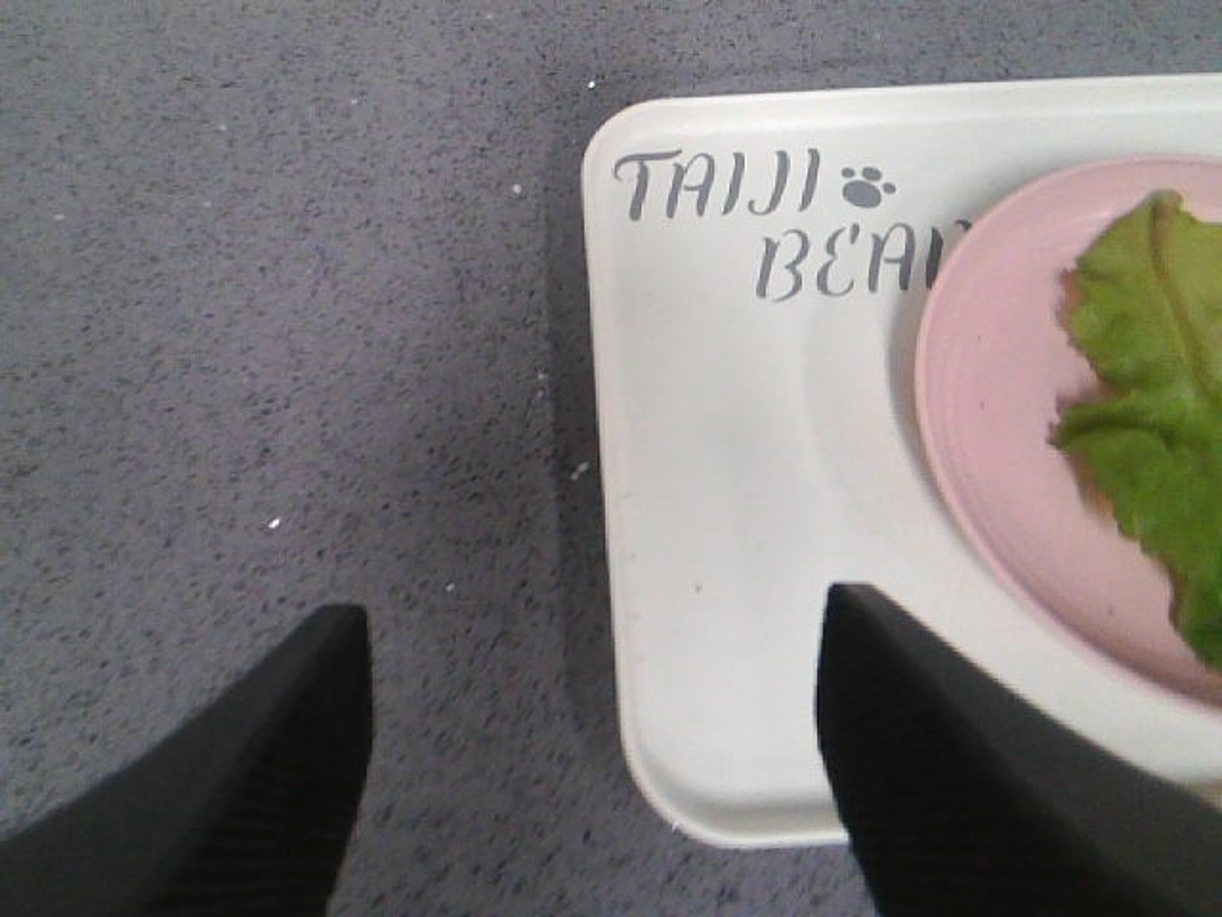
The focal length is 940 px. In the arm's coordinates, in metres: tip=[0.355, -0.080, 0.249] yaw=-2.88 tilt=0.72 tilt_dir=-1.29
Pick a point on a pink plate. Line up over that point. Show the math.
Pink plate: at (999, 363)
Where the gripper would land: (584, 714)
Offset right in the image ≈ 0.143 m
Offset up in the image ≈ 0.117 m
Image right, in the arm's axes = (cos(yaw), sin(yaw)) = (cos(-2.88), sin(-2.88)) = (-0.966, -0.259)
Image up, in the arm's axes = (-sin(yaw), cos(yaw)) = (0.259, -0.966)
Move = offset right × image right + offset up × image up = 0.143 × (-0.966, -0.259) + 0.117 × (0.259, -0.966) = (-0.108, -0.150) m
New position = tip + move = (0.355, -0.080) + (-0.108, -0.150) = (0.247, -0.230) m
Length of the move = √((-0.108)² + (-0.150)²) = 0.185 m
Lined up already (within 0.02 m)? 0.185 ≥ 0.02, so no
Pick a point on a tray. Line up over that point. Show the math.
Tray: at (770, 234)
Where the gripper would land: (584, 714)
Offset right in the image ≈ 0.069 m
Offset up in the image ≈ 0.174 m
Image right, in the arm's axes = (cos(yaw), sin(yaw)) = (cos(-2.88), sin(-2.88)) = (-0.966, -0.259)
Image up, in the arm's axes = (-sin(yaw), cos(yaw)) = (0.259, -0.966)
Move = offset right × image right + offset up × image up = 0.069 × (-0.966, -0.259) + 0.174 × (0.259, -0.966) = (-0.022, -0.186) m
New position = tip + move = (0.355, -0.080) + (-0.022, -0.186) = (0.333, -0.266) m
Length of the move = √((-0.022)² + (-0.186)²) = 0.187 m
Lined up already (within 0.02 m)? 0.187 ≥ 0.02, so no
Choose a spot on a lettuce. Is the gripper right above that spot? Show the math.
Lettuce: at (1142, 323)
Where the gripper would land: (584, 714)
Offset right in the image ≈ 0.190 m
Offset up in the image ≈ 0.128 m
Image right, in the arm's axes = (cos(yaw), sin(yaw)) = (cos(-2.88), sin(-2.88)) = (-0.966, -0.259)
Image up, in the arm's axes = (-sin(yaw), cos(yaw)) = (0.259, -0.966)
Move = offset right × image right + offset up × image up = 0.190 × (-0.966, -0.259) + 0.128 × (0.259, -0.966) = (-0.150, -0.173) m
New position = tip + move = (0.355, -0.080) + (-0.150, -0.173) = (0.205, -0.253) m
Length of the move = √((-0.150)² + (-0.173)²) = 0.229 m
Lined up (within 0.02 m)? 0.229 ≥ 0.02, so no
